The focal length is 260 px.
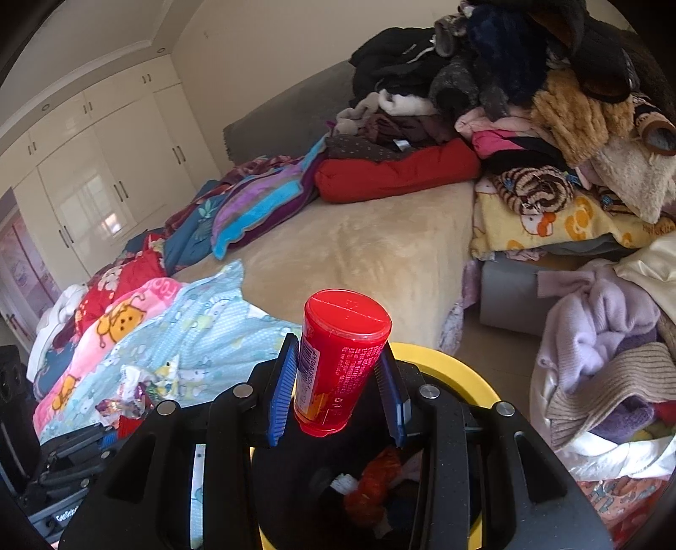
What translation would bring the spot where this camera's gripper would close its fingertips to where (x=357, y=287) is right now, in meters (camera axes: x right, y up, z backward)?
(0.034, 0.020, -0.305)

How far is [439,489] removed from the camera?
0.042 metres

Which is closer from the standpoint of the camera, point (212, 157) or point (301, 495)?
point (301, 495)

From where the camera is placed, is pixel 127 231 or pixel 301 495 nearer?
pixel 301 495

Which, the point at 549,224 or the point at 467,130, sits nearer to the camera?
the point at 549,224

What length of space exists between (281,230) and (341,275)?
40.9 centimetres

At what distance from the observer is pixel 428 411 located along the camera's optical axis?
73 millimetres

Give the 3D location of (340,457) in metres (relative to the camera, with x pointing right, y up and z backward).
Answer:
(0.007, -0.284, -0.339)

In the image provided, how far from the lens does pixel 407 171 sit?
658mm

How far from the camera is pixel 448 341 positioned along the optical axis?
0.629 metres

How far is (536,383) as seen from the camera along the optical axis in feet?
0.967

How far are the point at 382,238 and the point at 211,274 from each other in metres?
0.533

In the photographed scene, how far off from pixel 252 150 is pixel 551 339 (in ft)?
7.177

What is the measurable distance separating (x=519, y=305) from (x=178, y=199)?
10.284 feet

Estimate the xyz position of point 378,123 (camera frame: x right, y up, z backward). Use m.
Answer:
(0.131, 0.473, -0.689)

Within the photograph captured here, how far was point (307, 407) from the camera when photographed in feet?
0.393

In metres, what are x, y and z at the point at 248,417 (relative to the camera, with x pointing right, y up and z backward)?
(-0.028, -0.044, -0.069)

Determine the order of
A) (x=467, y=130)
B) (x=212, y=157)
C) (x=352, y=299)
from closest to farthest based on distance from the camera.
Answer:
1. (x=352, y=299)
2. (x=467, y=130)
3. (x=212, y=157)

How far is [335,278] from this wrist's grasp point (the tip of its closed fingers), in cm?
34.0

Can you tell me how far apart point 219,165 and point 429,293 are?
306.4 cm

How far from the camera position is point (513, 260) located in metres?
0.584

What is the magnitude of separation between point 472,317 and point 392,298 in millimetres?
490

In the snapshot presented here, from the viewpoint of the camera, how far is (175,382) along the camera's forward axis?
344mm

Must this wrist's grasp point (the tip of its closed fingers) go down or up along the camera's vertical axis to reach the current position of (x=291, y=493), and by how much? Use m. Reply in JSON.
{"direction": "down", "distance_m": 0.238}

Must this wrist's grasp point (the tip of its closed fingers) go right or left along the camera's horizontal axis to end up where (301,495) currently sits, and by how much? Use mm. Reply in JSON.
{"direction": "left", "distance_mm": 48}

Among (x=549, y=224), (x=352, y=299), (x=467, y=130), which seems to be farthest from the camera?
(x=467, y=130)

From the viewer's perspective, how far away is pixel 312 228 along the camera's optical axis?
0.716 meters
